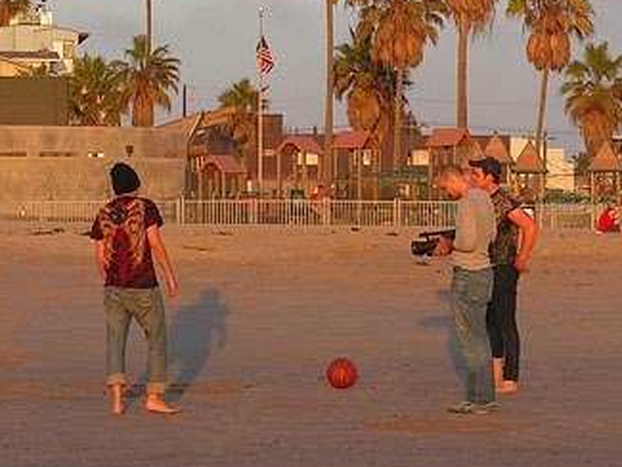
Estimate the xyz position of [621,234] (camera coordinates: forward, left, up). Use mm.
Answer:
(47693, -8299, -27)

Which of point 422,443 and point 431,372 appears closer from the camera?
point 422,443

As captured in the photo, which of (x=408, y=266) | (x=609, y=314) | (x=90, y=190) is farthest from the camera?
(x=90, y=190)

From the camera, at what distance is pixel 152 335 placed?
1302cm

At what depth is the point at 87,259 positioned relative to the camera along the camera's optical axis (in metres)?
31.8

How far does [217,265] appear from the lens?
31144 millimetres

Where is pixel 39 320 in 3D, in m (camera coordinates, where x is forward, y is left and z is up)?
(20.63, 3.12, -1.00)

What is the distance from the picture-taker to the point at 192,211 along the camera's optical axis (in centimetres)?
5590

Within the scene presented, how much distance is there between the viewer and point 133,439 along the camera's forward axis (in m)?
11.5

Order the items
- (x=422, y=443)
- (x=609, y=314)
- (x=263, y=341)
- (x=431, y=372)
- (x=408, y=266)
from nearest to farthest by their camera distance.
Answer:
(x=422, y=443)
(x=431, y=372)
(x=263, y=341)
(x=609, y=314)
(x=408, y=266)

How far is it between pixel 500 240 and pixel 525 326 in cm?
648

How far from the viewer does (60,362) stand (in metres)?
16.3

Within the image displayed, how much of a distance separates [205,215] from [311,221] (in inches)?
141

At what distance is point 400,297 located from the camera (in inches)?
967

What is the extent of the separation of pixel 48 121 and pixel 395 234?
97.2ft

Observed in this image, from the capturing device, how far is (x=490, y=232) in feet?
43.2

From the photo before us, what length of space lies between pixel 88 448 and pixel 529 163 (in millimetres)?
59098

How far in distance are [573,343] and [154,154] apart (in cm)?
4759

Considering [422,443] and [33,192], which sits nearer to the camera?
[422,443]

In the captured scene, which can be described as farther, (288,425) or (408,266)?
(408,266)

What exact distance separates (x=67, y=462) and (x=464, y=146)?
183ft

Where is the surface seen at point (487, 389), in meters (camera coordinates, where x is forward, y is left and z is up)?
(12.78, -1.26, -1.11)

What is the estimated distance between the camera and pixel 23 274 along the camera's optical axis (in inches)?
1076
